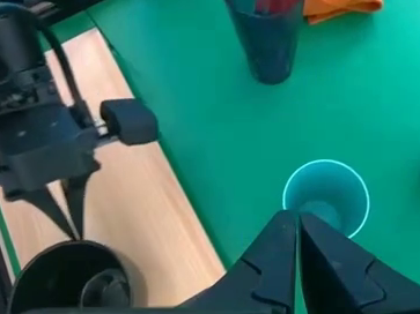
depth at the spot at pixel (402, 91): 0.477 m
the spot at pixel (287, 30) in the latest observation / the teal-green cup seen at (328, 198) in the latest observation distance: 0.187 m
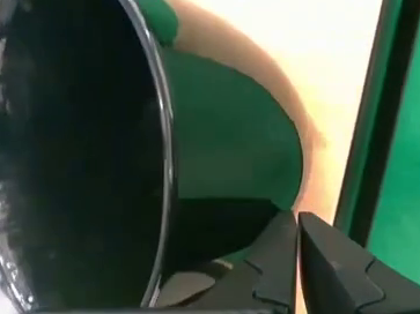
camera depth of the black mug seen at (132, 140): 0.171 m
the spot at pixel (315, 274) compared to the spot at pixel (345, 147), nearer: the spot at pixel (315, 274)
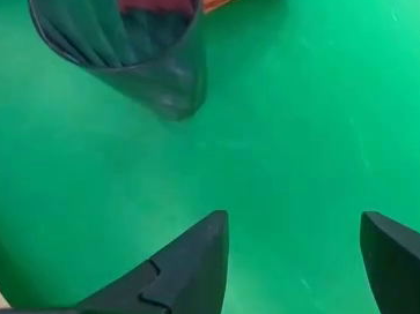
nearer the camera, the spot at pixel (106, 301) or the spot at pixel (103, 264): the spot at pixel (106, 301)
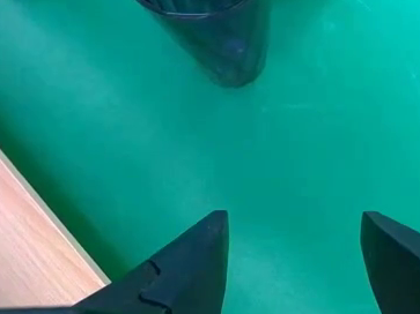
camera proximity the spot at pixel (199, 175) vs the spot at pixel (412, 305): the spot at pixel (412, 305)
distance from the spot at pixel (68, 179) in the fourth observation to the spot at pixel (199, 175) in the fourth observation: 0.125 m
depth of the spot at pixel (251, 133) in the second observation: 0.116 m
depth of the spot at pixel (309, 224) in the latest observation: 0.326 m
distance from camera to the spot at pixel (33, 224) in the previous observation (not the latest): 0.360 m
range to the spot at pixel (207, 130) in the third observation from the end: 0.098 m
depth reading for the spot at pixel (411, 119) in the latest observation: 0.321 m
